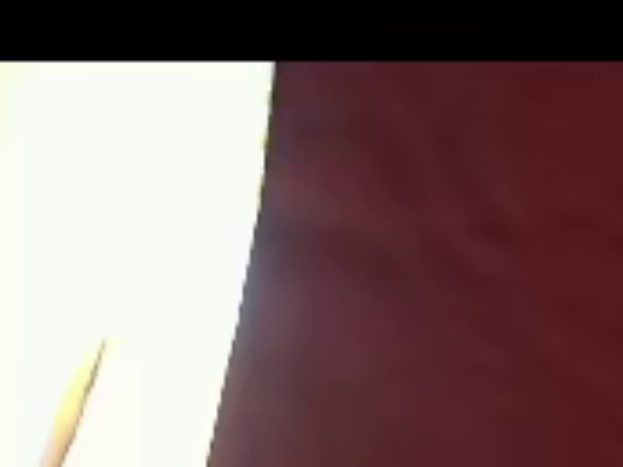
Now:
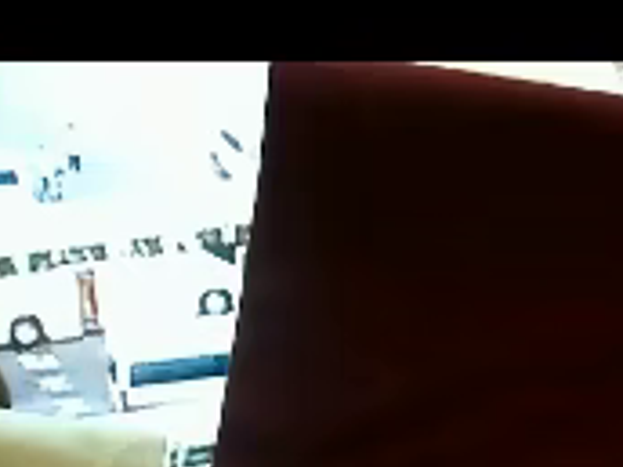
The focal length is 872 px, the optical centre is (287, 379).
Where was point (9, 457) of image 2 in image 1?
out of view
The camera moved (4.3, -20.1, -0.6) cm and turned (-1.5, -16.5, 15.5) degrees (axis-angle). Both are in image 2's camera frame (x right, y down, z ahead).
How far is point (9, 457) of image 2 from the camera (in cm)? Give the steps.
Match in image 1: out of view, so can't triangulate
Depth by eye ≈ 24.2 cm
